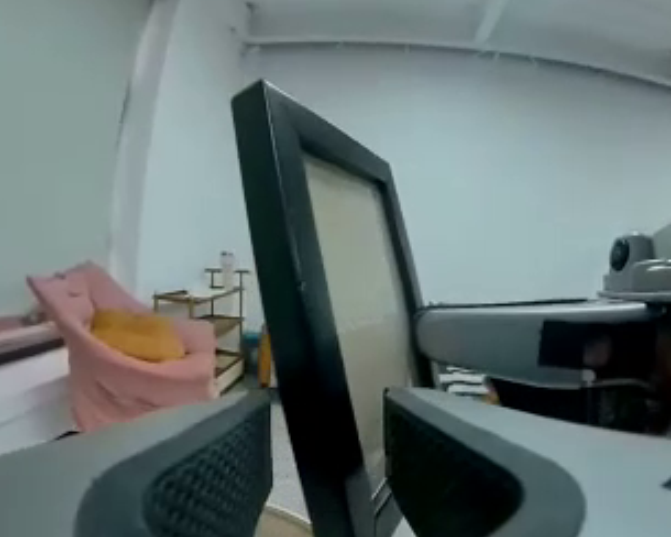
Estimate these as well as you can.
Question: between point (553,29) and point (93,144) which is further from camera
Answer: point (553,29)

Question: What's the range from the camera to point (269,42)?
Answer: 2.50m

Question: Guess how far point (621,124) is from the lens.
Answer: 2.20m

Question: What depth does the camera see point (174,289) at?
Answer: 1.99m

